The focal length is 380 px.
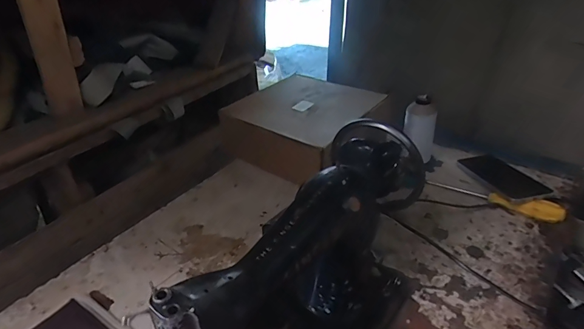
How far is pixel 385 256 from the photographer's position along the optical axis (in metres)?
0.57

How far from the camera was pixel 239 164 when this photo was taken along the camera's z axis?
788 millimetres

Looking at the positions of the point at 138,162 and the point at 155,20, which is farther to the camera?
the point at 138,162

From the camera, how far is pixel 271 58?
1.50 m

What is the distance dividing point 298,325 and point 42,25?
1.860 ft

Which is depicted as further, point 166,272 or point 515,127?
point 515,127

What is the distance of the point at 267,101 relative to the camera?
800mm

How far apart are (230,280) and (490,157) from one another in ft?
2.08

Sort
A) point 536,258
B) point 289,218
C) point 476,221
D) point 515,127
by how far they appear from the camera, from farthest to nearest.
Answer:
point 515,127 → point 476,221 → point 536,258 → point 289,218

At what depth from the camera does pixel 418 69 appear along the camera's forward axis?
1213 millimetres

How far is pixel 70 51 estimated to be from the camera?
613 millimetres

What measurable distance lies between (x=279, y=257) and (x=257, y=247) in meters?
0.02

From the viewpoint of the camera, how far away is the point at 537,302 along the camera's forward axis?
1.609ft

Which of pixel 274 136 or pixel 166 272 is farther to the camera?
pixel 274 136

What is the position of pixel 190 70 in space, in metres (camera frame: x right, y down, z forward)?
(-0.220, -0.203, 0.825)

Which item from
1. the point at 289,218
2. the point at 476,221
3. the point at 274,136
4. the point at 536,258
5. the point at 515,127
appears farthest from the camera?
the point at 515,127

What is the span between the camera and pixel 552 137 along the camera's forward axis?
3.557 feet

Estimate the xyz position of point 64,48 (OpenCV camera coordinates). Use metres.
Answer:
(-0.360, -0.184, 0.603)

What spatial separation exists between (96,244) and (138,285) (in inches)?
8.53

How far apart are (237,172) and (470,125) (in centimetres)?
78.6

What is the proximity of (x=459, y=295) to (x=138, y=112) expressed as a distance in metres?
0.61

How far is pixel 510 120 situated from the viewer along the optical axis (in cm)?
109.9

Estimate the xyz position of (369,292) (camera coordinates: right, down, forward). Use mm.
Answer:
(103, 171, 509)
